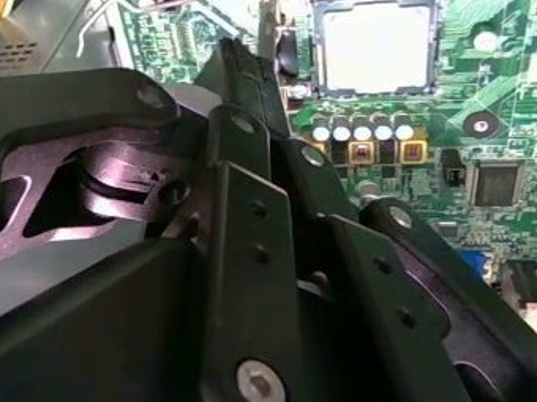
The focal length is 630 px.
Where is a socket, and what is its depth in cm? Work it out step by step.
Location: (321, 7)
Edge pixels: (315, 41), (440, 36)
Apparent size = √((440 − 315)² + (41 − 36)²) = 125 px
Real size ≈ 4.0 cm
Depth = focal length × real size ÷ apparent size = 630 × 4.0 ÷ 125 = 20.2 cm
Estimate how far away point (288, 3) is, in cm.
20.6
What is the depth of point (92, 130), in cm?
10.1
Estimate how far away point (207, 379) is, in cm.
6.2
